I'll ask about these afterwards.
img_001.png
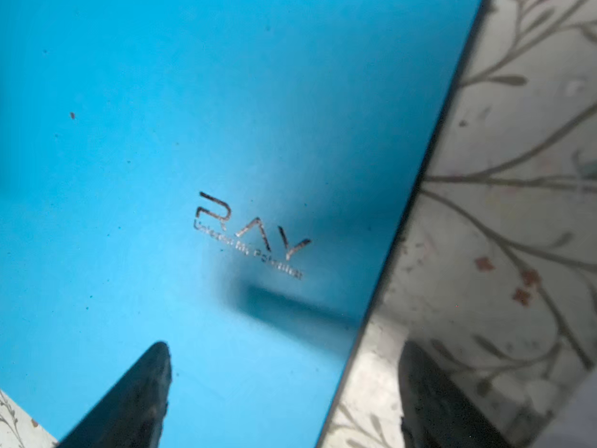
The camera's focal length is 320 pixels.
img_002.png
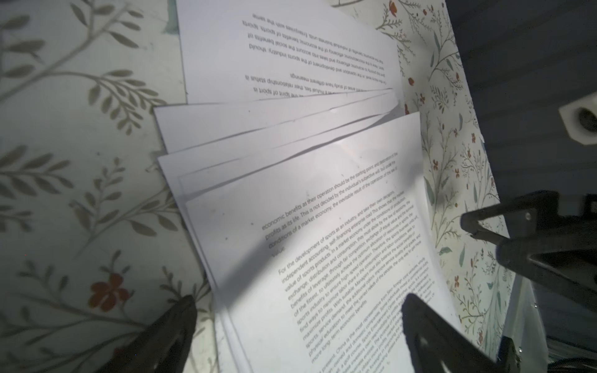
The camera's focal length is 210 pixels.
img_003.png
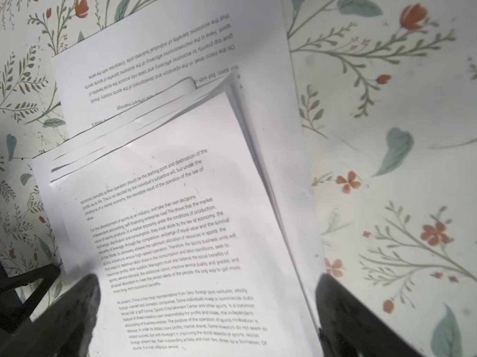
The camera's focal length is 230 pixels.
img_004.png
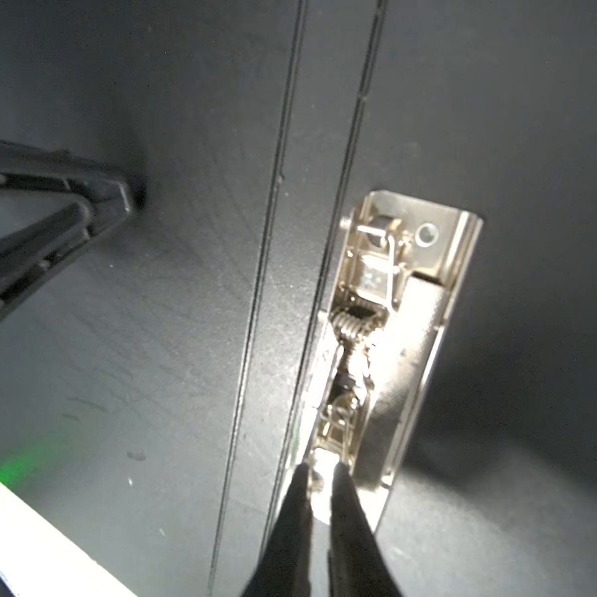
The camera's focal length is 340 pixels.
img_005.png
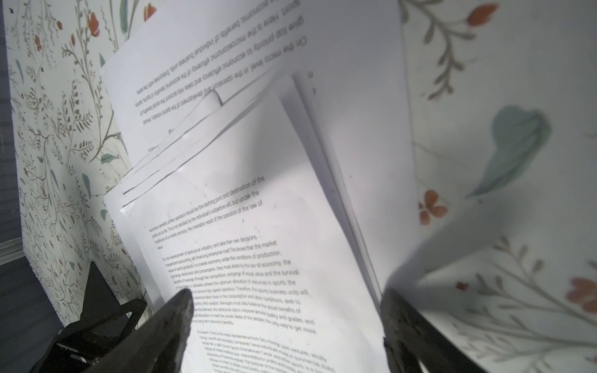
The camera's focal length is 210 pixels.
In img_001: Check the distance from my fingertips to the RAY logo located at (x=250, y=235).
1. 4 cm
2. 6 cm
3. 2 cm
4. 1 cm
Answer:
1
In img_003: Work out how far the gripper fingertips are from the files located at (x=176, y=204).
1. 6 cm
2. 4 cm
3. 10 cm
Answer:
3
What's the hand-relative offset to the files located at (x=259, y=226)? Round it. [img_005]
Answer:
2 cm to the left, 1 cm up, 4 cm forward.
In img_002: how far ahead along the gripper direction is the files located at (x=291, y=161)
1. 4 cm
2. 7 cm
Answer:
2
